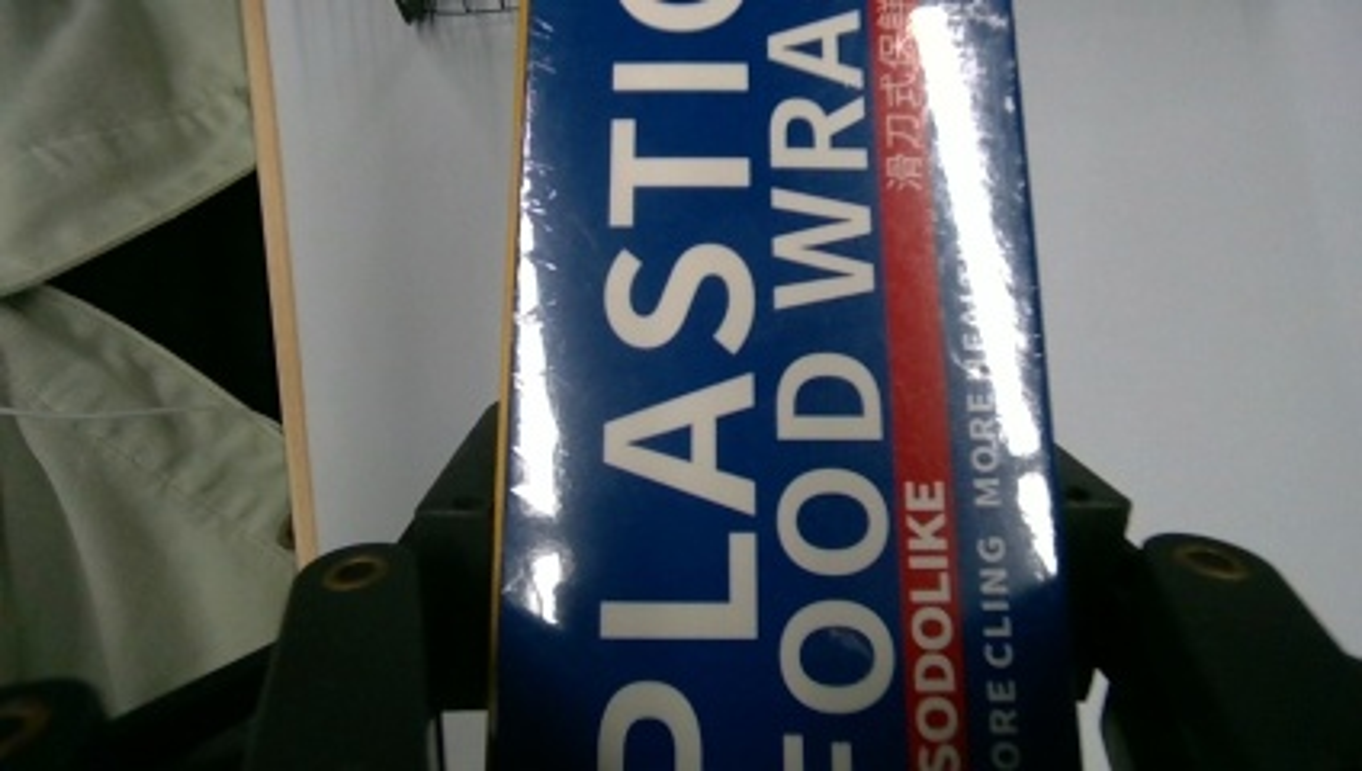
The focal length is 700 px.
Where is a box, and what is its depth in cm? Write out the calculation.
Pixel: (782, 576)
Edges: (509, 385), (1042, 385)
Span in pixels = 1042 − 509 = 533 px
Actual span ≈ 4.7 cm
Depth = focal length × actual span / span in pixels = 700 × 4.7 / 533 = 6.2 cm
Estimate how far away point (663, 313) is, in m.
0.06
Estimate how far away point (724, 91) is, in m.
0.07
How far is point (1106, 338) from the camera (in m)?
0.27
